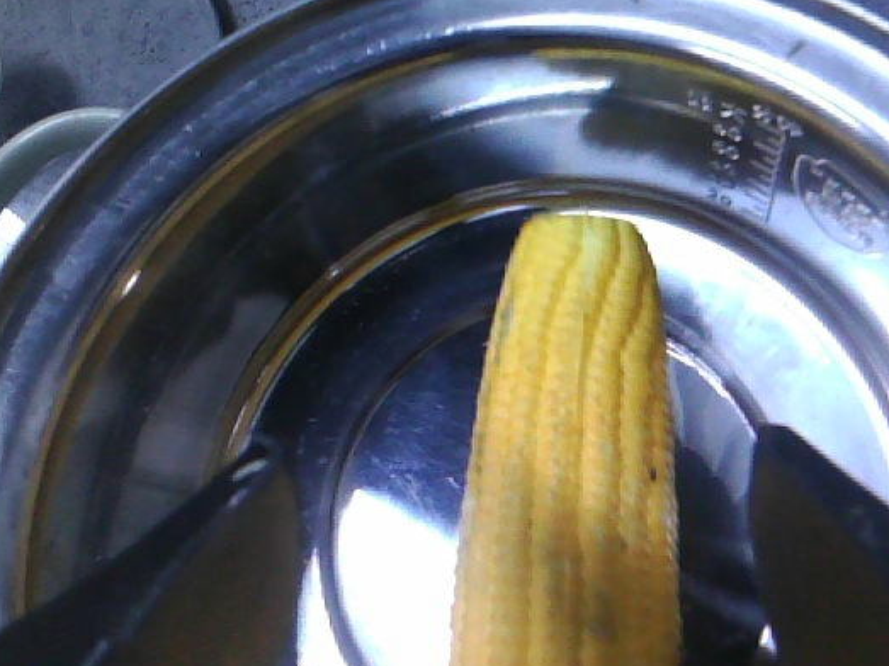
| corn (x, y) | 570,469 |
